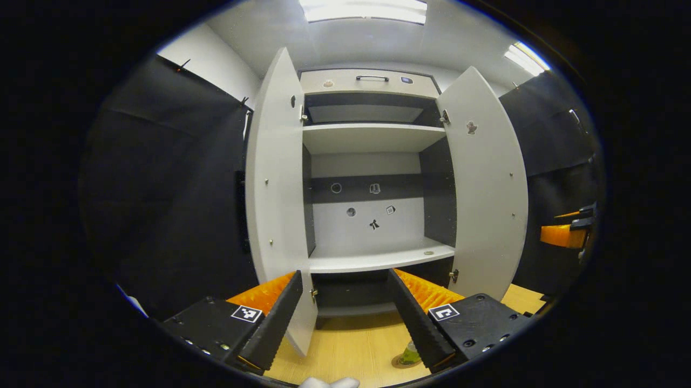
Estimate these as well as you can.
does pixel column 213, row 244 exceed 200 centimetres in distance from the camera no
How much depth separates pixel column 486, row 219 from pixel column 458, row 140? 9.0 centimetres
Please report the distance between the lens and the cabinet at pixel column 372, row 161. 69.4 centimetres
Where along the depth axis is pixel column 436, row 288, counting from the camera? 9.6 centimetres
